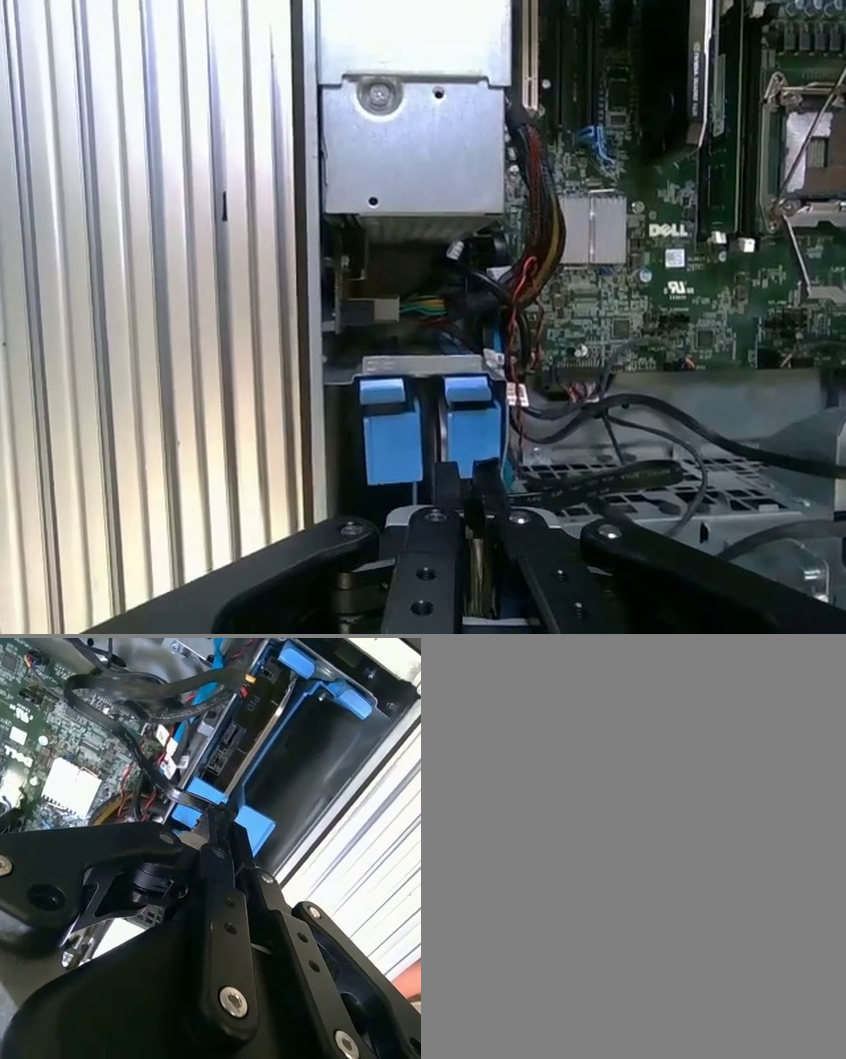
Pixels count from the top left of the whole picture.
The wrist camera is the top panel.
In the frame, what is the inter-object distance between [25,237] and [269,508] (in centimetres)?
23.0

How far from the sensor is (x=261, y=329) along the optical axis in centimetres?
34.1

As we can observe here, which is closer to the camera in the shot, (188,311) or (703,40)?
(703,40)

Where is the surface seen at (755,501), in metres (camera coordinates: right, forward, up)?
(0.181, 0.281, -0.096)

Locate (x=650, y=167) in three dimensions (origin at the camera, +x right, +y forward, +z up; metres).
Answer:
(0.145, 0.331, 0.100)

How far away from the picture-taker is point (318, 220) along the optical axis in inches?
6.83

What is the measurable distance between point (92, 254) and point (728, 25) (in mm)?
416

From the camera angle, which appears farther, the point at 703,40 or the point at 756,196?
the point at 756,196

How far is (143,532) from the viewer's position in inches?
13.38

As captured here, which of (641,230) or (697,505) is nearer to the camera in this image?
(697,505)

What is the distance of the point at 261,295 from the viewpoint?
33.9cm

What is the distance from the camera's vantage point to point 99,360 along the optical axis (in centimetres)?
32.9

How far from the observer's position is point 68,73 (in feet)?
1.039

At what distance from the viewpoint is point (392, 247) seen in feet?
1.039

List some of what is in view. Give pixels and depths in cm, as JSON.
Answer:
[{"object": "motherboard", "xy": [621, 278], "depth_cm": 33.5}]

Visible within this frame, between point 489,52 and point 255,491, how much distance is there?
297 millimetres

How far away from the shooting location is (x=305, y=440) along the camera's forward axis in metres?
0.184

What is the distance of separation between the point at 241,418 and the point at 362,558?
0.852 ft
